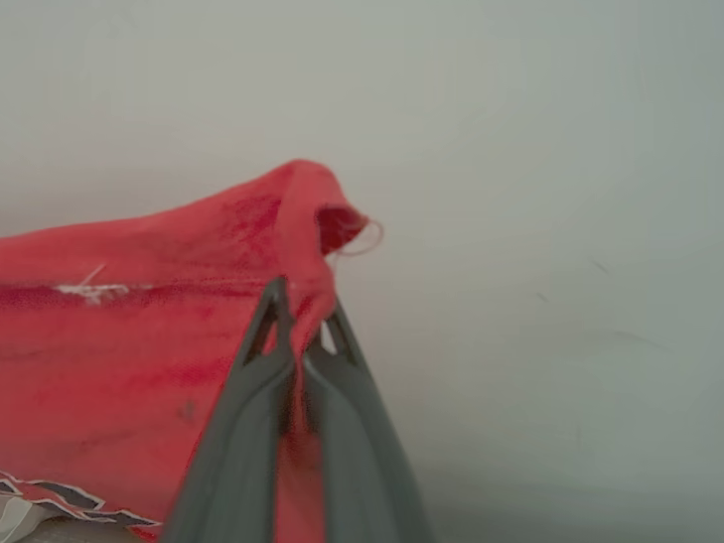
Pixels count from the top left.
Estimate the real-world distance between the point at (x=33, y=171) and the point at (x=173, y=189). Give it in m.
About 0.09 meters
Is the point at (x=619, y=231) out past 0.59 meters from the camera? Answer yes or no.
No
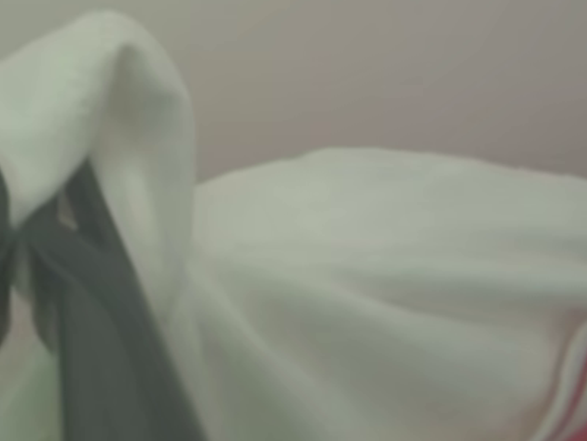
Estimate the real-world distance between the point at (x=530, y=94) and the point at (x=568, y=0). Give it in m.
About 0.04 meters
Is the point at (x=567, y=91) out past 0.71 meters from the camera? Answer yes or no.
No
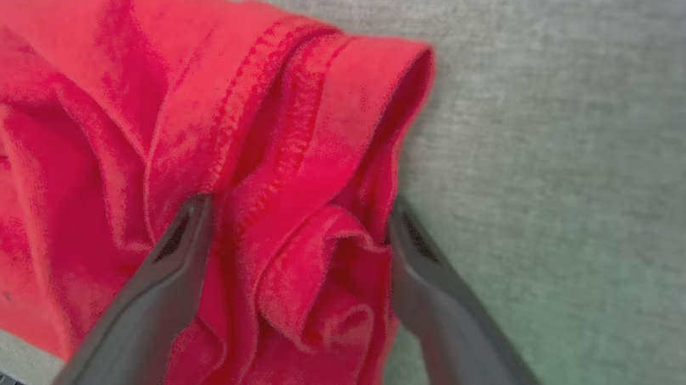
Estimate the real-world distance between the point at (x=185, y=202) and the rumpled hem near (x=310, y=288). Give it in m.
About 0.04 meters
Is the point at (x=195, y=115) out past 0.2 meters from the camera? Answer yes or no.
No
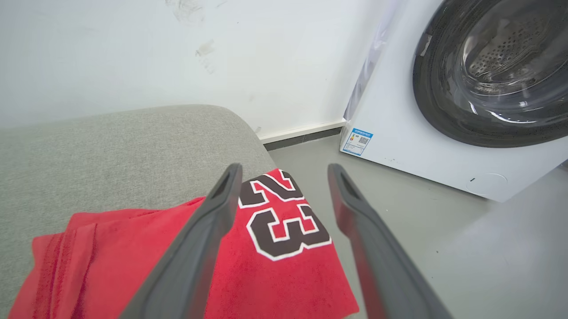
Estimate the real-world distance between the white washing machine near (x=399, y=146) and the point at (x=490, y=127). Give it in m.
About 0.24 meters
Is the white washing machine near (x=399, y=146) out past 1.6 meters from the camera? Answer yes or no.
No
